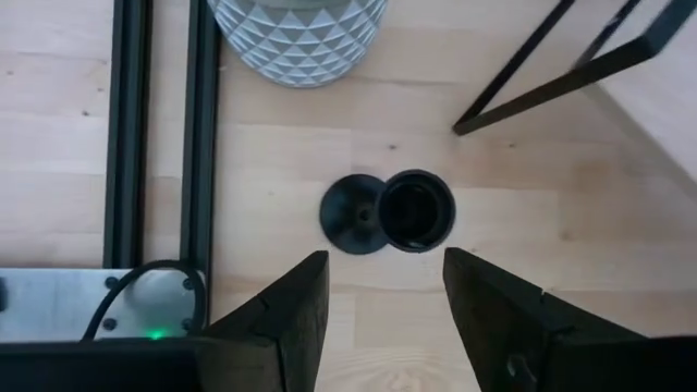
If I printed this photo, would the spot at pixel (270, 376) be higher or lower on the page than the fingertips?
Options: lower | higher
lower
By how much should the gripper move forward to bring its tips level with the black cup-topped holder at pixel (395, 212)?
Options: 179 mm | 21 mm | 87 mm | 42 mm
42 mm
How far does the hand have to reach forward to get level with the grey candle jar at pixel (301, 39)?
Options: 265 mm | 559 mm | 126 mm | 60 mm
126 mm
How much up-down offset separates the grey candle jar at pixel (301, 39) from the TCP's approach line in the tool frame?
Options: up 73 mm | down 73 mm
up 73 mm
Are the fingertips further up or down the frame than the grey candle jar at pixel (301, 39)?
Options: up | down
down
